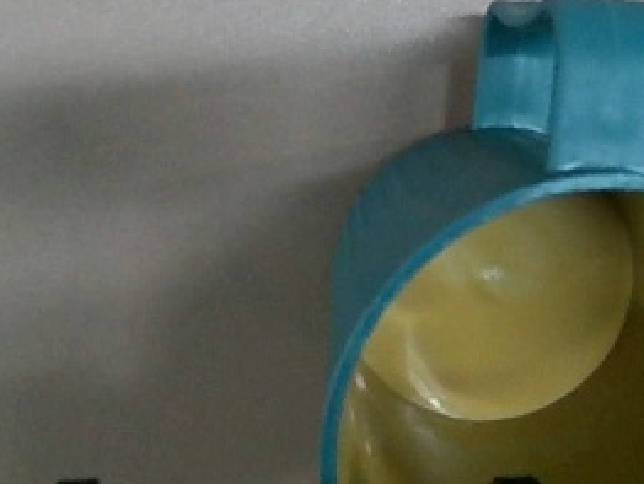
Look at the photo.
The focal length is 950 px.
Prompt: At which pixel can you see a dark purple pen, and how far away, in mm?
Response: There isn't a dark purple pen in this view.

Prompt: How far off is the spot at pixel (65,128) from whoever took this picture?
Response: About 222 mm

Prompt: Estimate, in the real 3D scene, the distance from the spot at pixel (431,364) to the cup located at (591,384).
Response: About 38 mm

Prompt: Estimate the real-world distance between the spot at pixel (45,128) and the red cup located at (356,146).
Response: I don't see a red cup.

Prompt: Can you measure the spot at pixel (431,313) to the spot at pixel (483,269)?
Response: About 16 mm

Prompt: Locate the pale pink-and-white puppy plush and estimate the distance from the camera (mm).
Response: I can't tell, because I don't see any pale pink-and-white puppy plush.

